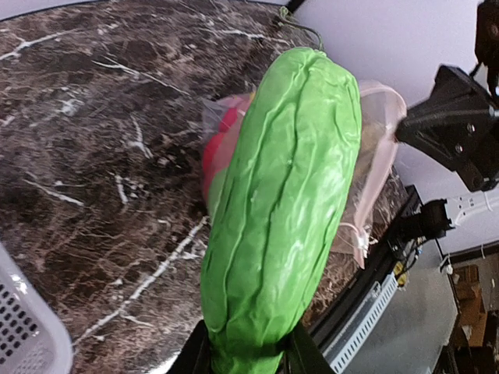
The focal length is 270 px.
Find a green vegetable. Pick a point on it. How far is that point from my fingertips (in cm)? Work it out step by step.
Where the fingertips would meet: pixel (249, 329), depth ≈ 9.2 cm
Green vegetable: pixel (286, 181), depth ≈ 7.1 cm
Ahead = object depth - fingertip depth = 7.1 - 9.2 = -2.1 cm
Right of the fingertips ≈ 0.9 cm
Down from the fingertips ≈ -5.6 cm
Straight-line distance = sqrt(ahead^2 + right^2 + down^2) = sqrt((-2.1)^2 + 0.9^2 + (-5.6)^2) = 6.0 cm
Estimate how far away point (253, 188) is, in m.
0.07
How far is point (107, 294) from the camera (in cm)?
26.2
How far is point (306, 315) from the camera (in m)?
0.38
